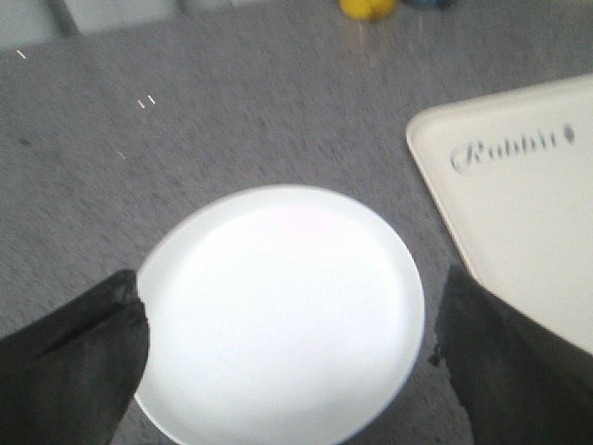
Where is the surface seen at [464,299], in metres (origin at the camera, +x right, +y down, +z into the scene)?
(0.036, 0.021, 0.098)

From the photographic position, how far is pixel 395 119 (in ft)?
1.310

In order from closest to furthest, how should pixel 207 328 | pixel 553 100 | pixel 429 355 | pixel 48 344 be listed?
pixel 48 344
pixel 429 355
pixel 207 328
pixel 553 100

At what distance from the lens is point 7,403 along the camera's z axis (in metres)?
0.062

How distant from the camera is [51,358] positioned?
0.071m

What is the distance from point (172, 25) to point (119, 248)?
32.5cm

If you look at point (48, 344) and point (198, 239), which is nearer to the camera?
point (48, 344)

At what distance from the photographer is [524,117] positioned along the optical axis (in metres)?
0.374

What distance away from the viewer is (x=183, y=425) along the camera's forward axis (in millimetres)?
254

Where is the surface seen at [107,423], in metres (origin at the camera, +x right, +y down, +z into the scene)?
(-0.036, 0.042, 0.087)

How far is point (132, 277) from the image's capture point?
0.099 meters

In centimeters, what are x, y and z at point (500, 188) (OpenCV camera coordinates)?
(14.8, -1.0, 33.2)

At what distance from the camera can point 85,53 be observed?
1.762 feet

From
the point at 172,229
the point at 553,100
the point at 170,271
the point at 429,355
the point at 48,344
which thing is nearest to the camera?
the point at 48,344

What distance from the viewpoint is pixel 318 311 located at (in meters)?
0.296

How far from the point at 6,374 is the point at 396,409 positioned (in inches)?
9.21

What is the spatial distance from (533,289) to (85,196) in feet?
1.131

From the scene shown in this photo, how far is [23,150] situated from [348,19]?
1.193 feet

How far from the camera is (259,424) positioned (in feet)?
0.846

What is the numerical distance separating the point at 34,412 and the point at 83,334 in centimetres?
1.5

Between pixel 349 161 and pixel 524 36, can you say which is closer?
pixel 349 161

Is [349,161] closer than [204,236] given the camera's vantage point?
No

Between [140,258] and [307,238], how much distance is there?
0.414 ft
